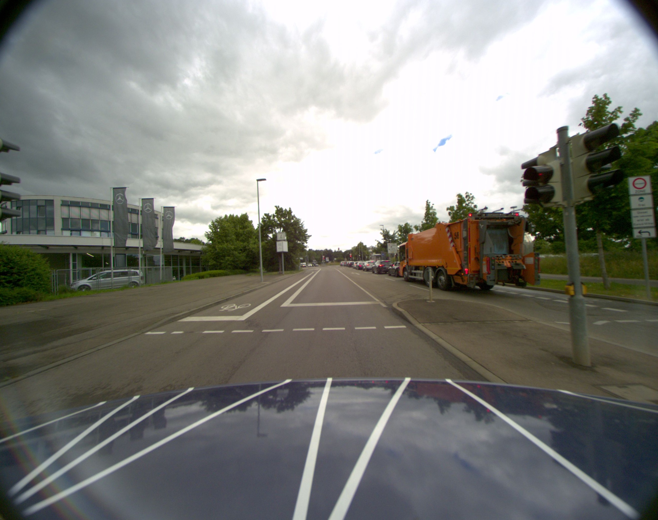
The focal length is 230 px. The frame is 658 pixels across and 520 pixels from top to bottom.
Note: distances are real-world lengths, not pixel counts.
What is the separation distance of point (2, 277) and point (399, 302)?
1847 centimetres

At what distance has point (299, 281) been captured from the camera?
20.3 m

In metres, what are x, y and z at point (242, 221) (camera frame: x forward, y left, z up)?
(43.65, 16.50, 7.79)

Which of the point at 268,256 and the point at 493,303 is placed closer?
the point at 493,303

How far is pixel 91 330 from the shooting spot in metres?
6.07

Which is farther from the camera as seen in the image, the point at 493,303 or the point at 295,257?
the point at 295,257

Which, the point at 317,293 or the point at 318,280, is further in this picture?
the point at 318,280

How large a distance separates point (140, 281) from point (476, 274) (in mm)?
24477

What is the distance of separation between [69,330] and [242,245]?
107ft

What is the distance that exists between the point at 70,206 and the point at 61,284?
27056 mm

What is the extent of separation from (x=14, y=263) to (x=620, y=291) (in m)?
27.5

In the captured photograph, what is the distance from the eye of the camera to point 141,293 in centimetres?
1455

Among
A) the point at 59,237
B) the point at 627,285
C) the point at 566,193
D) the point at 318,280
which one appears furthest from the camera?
the point at 59,237

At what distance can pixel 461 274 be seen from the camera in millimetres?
9713

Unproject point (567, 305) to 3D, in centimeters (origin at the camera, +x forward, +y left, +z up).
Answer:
(314, -323, -58)

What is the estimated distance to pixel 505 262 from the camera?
8702 millimetres

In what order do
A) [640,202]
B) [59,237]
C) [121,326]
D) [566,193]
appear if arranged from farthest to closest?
[59,237] > [640,202] > [121,326] > [566,193]

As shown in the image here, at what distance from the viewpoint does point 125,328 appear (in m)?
6.05

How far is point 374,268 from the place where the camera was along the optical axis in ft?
93.9

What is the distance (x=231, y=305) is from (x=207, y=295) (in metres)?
3.47

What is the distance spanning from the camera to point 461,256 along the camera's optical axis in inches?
386

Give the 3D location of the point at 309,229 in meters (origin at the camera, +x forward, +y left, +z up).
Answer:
(48.84, 4.45, 6.89)

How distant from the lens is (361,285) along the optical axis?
1563 cm
